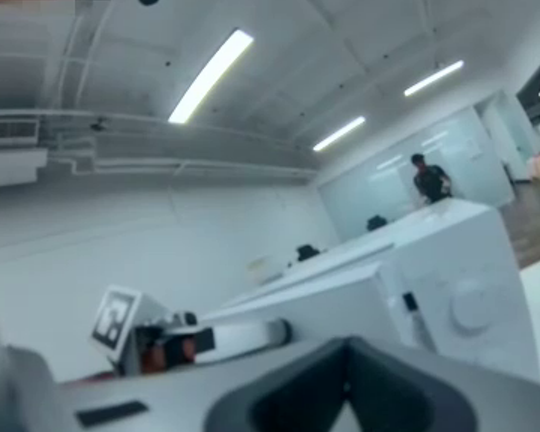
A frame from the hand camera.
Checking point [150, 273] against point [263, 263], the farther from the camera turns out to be point [150, 273].
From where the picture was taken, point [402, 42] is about 317 cm away.
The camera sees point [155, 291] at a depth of 282 cm.
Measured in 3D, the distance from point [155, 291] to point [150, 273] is 23 cm.
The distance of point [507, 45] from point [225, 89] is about 515 cm.
